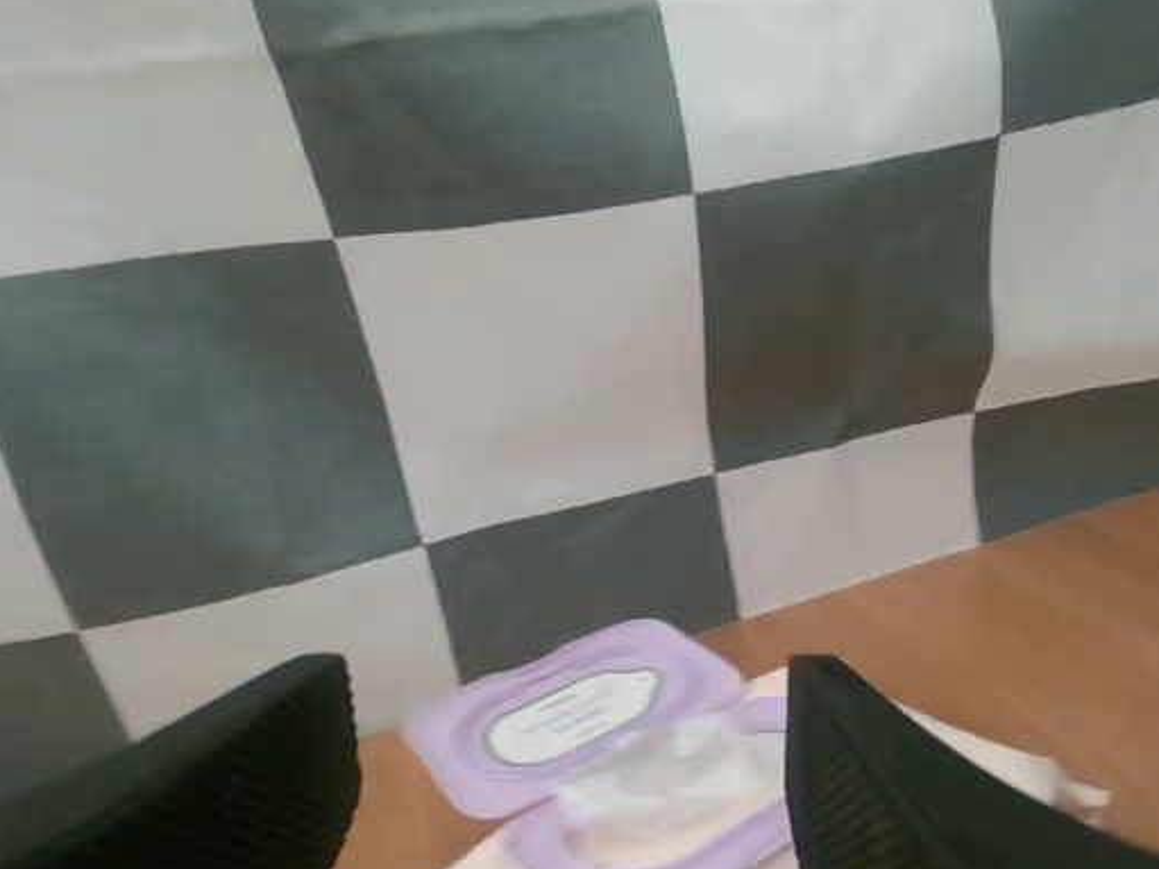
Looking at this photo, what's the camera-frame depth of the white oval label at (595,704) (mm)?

Approximately 312 mm.

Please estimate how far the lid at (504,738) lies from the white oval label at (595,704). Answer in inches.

Approximately 1.4 in.

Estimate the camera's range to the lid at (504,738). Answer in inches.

Approximately 11.6 in.

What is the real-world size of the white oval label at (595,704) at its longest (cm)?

Approximately 6.5 cm.

